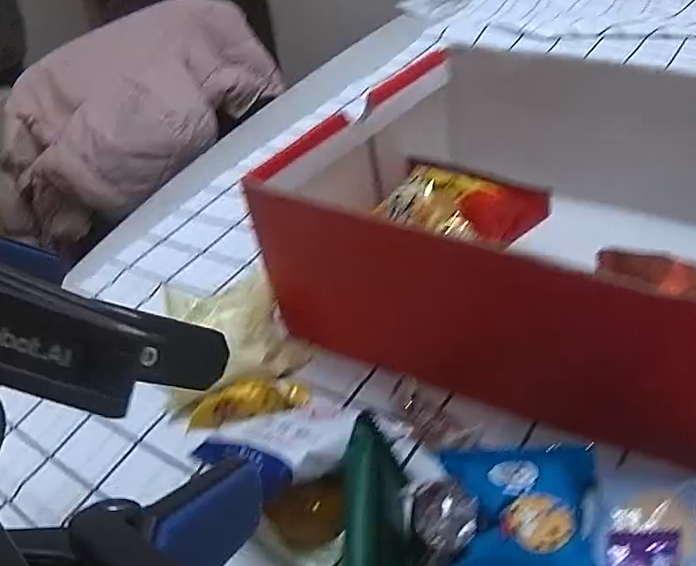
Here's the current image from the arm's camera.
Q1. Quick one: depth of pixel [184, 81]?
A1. 1136 millimeters

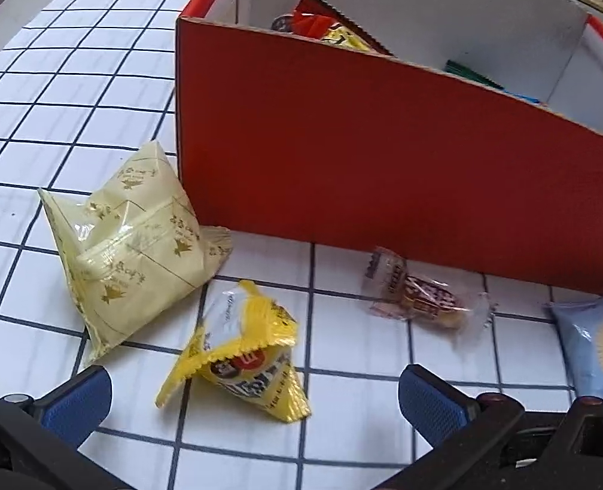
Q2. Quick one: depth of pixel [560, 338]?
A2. 215 millimeters

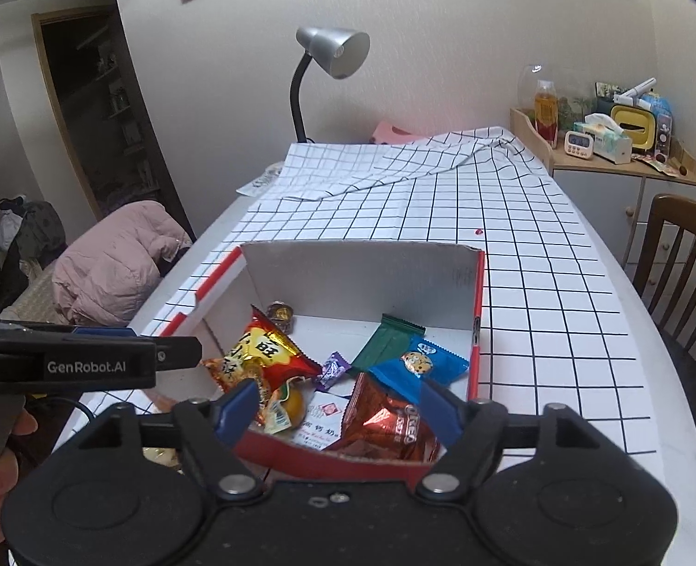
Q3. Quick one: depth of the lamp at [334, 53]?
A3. 653 millimeters

